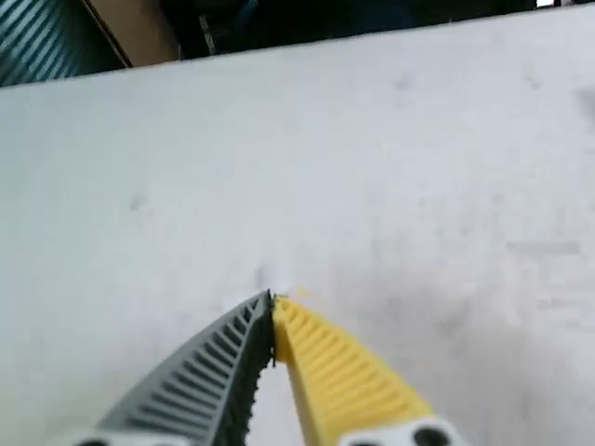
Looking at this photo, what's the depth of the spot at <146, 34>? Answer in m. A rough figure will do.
1.27m
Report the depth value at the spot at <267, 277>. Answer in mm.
274mm
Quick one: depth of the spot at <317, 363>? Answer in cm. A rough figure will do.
10cm
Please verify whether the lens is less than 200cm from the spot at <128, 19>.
yep
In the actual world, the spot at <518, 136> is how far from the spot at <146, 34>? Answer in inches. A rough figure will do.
49in
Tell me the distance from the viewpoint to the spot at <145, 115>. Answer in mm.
403mm
